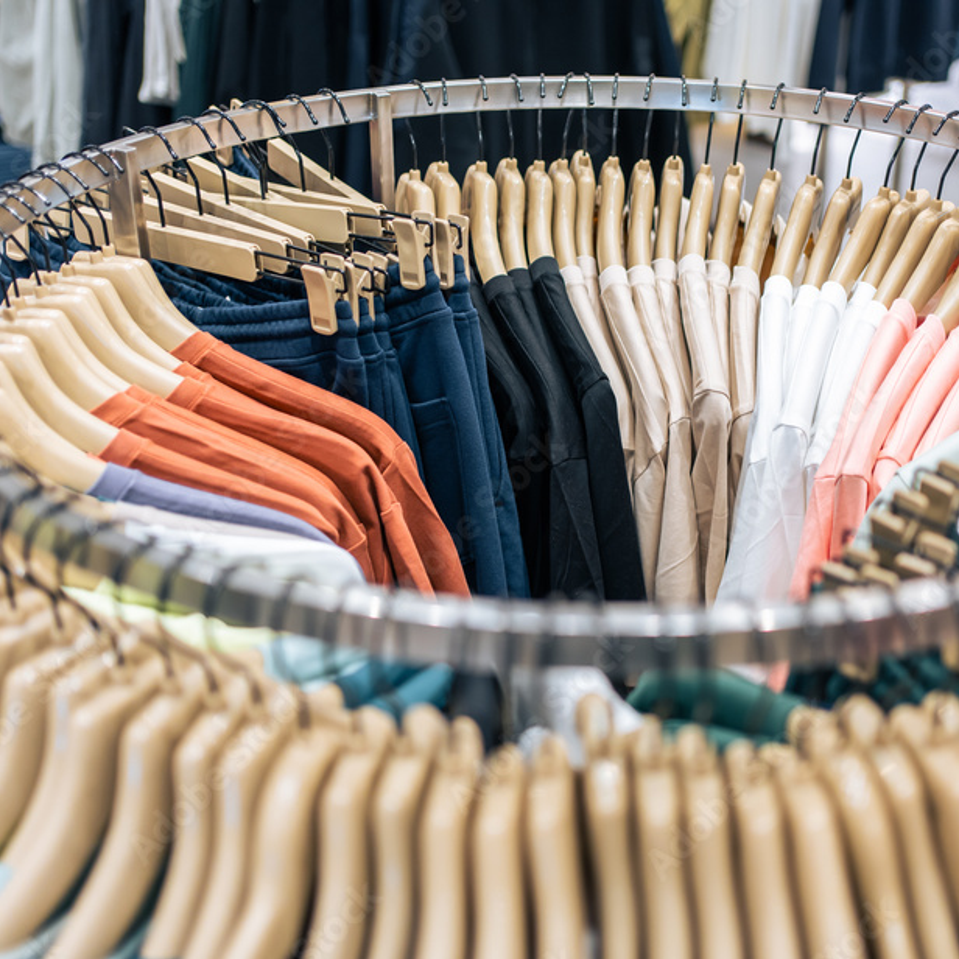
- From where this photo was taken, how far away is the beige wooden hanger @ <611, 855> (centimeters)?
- 90 centimeters
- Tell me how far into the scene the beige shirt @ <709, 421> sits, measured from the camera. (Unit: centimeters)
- 150 centimeters
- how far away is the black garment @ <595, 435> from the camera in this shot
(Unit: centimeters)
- 148 centimeters
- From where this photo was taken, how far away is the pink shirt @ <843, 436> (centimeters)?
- 141 centimeters
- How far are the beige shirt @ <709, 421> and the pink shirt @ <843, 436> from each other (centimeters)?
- 15 centimeters
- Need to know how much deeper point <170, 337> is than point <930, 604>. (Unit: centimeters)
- 47 centimeters
